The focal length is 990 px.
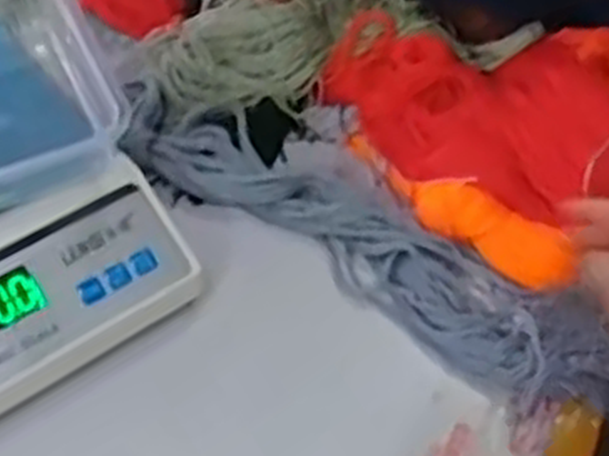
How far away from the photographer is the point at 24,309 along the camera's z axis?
541 mm

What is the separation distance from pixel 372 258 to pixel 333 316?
0.04 metres

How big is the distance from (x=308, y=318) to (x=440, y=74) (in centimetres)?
17.4

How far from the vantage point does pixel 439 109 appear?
2.025 feet

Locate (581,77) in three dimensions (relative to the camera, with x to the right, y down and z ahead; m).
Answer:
(0.162, -0.088, 0.568)

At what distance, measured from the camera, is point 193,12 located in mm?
665

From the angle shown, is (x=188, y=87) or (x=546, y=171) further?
(x=188, y=87)

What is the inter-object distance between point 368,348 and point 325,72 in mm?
188

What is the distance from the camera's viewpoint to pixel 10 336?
52.9cm

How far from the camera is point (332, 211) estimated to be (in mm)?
612

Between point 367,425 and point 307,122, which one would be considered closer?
point 367,425

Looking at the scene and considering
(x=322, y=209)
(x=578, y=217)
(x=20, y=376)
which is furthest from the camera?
(x=322, y=209)

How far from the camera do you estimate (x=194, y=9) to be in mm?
665

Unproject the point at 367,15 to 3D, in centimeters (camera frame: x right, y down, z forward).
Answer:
(4.0, -13.3, 61.8)

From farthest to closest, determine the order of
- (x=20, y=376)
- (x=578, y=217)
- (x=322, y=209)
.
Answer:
(x=322, y=209)
(x=20, y=376)
(x=578, y=217)

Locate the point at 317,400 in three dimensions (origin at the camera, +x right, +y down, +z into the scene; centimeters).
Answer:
(0.7, 9.4, 54.6)

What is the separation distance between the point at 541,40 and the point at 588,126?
65mm

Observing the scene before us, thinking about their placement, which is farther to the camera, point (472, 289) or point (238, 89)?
point (238, 89)

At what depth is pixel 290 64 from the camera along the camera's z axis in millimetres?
630

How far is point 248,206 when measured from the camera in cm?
62.5

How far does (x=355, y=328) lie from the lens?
567 millimetres

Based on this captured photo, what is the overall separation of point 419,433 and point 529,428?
0.191 ft
